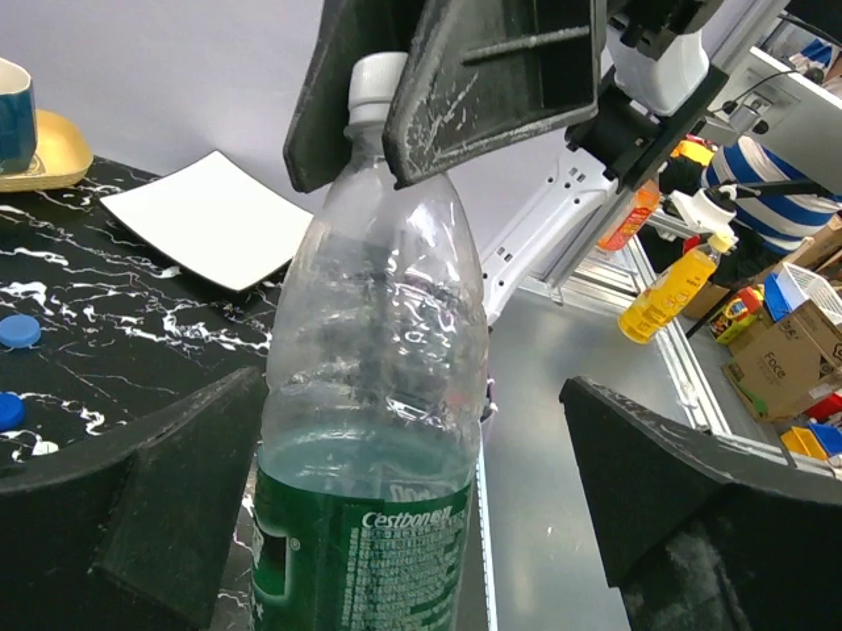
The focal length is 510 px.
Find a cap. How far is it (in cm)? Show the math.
Location: (375, 75)
Endpoints: (360, 122), (383, 53)
Apparent size = sqrt((383 - 360)^2 + (122 - 53)^2) = 73 px
True size: about 1.9 cm
Depth = focal length * true size / apparent size = 510 * 1.9 / 73 = 13.3 cm
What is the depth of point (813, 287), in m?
2.610
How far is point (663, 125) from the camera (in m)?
0.468
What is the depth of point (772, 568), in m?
0.064
